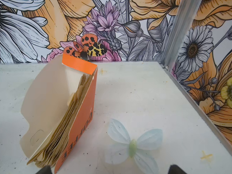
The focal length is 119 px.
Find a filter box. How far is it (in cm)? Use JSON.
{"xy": [46, 105], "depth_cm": 17.4}
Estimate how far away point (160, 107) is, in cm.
27.7
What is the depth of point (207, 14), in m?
0.311
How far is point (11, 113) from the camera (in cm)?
24.5
